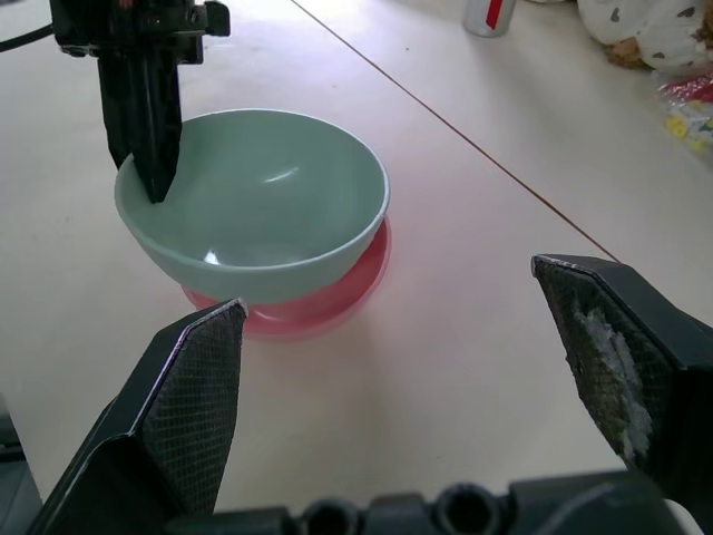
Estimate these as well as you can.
What's the 3D distance the point at (x=431, y=35) to the point at (x=31, y=338), in mm? Just the number.

478

Estimate depth: the point at (x=541, y=275). I need it in mm. Just the number.

100

How far away from the viewer does the point at (x=492, y=96) sit, in mm? Just the number.

442

Give me the depth of the point at (x=156, y=492). I need it in mm. Just the number.

64

quick q: the point at (x=431, y=35) under 300 mm from the cam?

no

